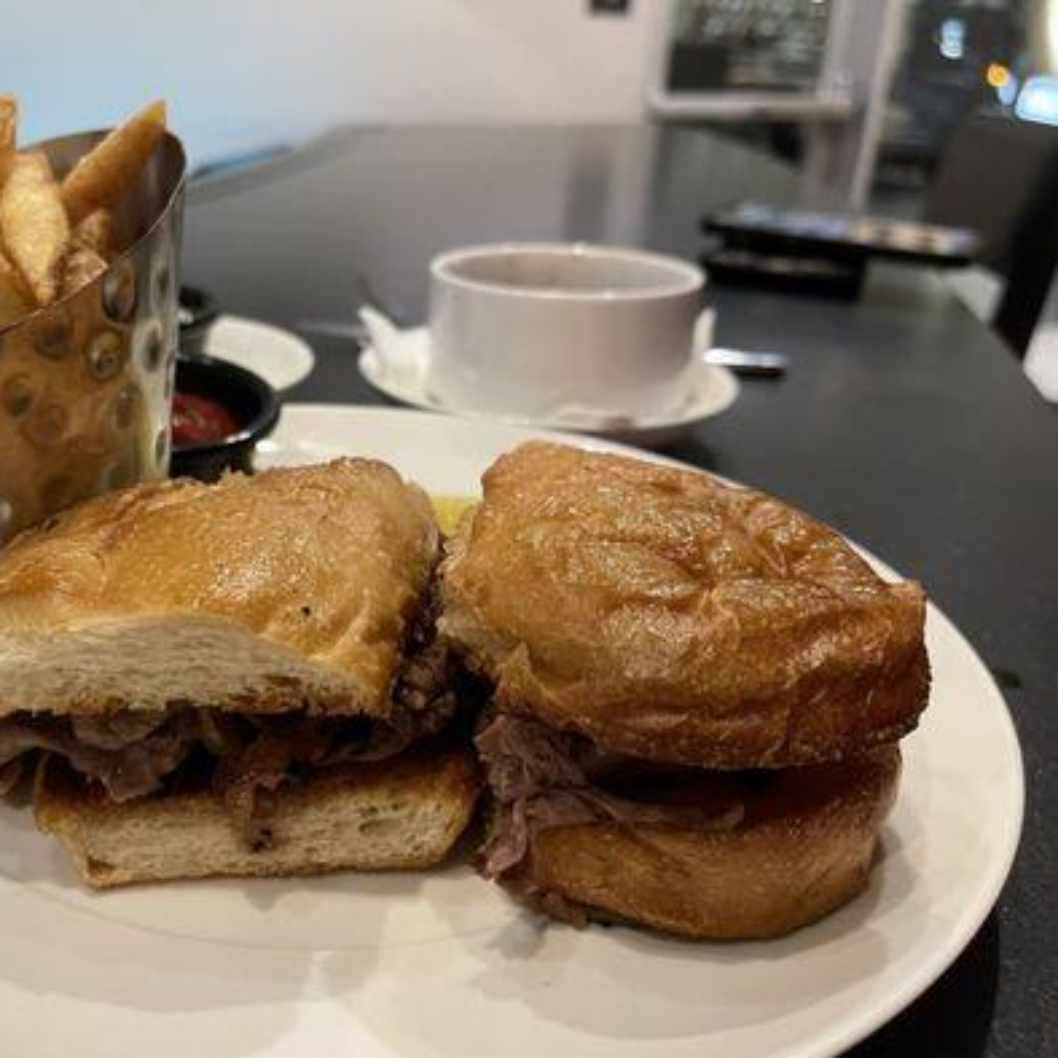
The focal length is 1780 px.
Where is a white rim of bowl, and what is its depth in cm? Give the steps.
Position in the image: (570, 251)
Opposite edges: (428, 267), (704, 277)
Apparent size = sqrt((704 - 428)**2 + (277 - 267)**2) = 276 px
True size ~ 9.7 cm
Distance from the camera = focal length * true size / apparent size = 1780 * 9.7 / 276 = 62.6 cm
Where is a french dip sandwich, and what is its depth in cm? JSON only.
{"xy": [194, 686], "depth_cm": 38.6}
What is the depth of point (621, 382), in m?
0.59
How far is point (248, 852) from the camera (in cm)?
39.3
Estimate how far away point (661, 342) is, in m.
0.59
